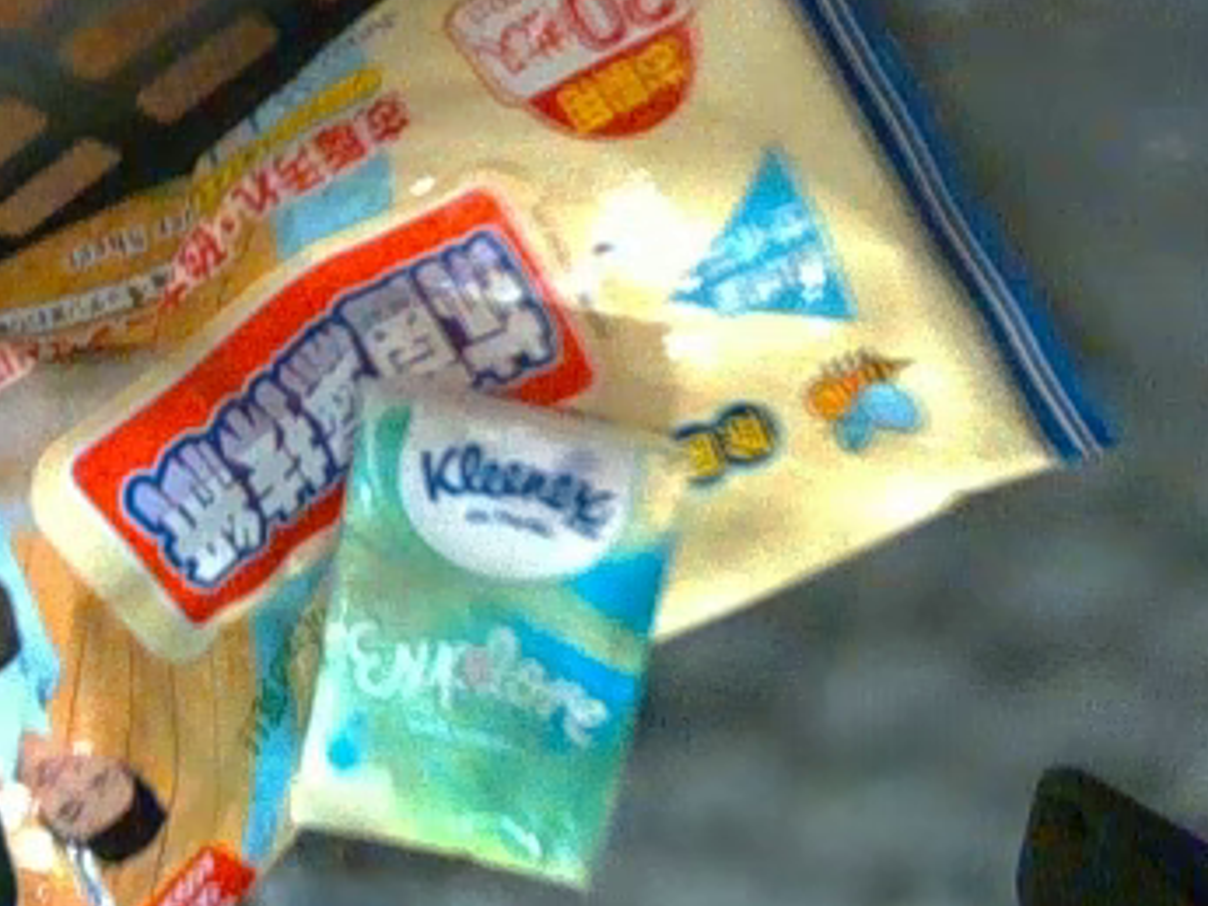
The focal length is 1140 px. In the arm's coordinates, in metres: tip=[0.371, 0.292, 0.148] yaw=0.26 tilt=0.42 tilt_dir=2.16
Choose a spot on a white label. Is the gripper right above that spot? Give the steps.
White label: at (516, 491)
Spot straight below the gripper: (594, 625)
Gap right in the image ≈ -0.012 m
Gap up in the image ≈ 0.021 m
Image right, in the arm's axes = (cos(yaw), sin(yaw)) = (cos(0.26), sin(0.26)) = (0.966, 0.257)
Image up, in the arm's axes = (-sin(yaw), cos(yaw)) = (-0.257, 0.966)
Move = gap right * image right + gap up * image up = -0.012 * (0.966, 0.257) + 0.021 * (-0.257, 0.966) = (-0.017, 0.017) m
Goal = tip + move = (0.371, 0.292) + (-0.017, 0.017) = (0.354, 0.309) m
Length of the move = sqrt((-0.017)^2 + 0.017^2) = 0.024 m
Lined up (within 0.02 m)? 0.024 >= 0.02, so no
